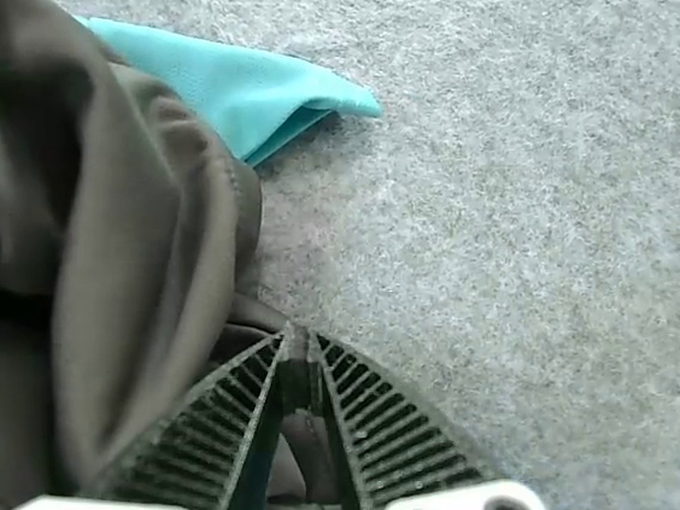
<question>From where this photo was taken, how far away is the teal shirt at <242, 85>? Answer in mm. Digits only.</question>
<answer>183</answer>
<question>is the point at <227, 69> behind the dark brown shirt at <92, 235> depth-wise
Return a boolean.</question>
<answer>True</answer>
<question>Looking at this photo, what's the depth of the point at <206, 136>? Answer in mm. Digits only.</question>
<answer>144</answer>
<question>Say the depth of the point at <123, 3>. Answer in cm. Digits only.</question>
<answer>20.7</answer>
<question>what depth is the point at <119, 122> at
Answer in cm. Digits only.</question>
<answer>10.6</answer>
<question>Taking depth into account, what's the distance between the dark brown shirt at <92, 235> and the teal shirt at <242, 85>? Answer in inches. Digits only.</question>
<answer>3.8</answer>
